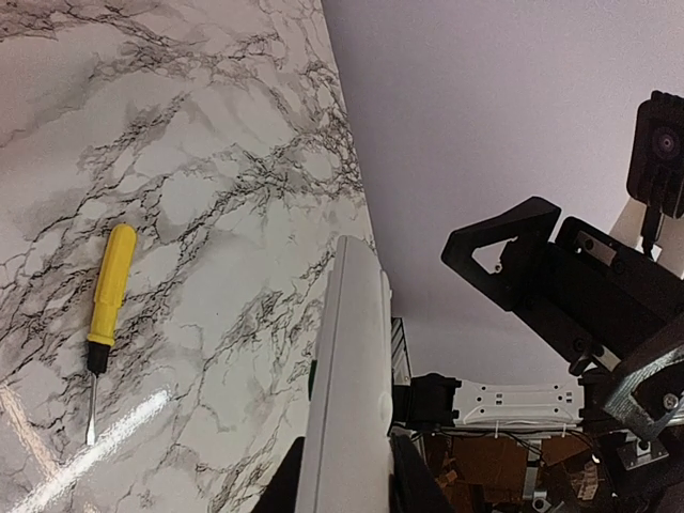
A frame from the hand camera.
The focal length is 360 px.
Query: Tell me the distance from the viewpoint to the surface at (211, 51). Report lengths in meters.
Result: 0.301 metres
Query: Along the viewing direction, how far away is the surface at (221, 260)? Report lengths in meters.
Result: 0.312 metres
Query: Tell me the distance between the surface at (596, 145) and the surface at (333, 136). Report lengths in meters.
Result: 0.443 metres
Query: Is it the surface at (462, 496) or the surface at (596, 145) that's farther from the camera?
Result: The surface at (462, 496)
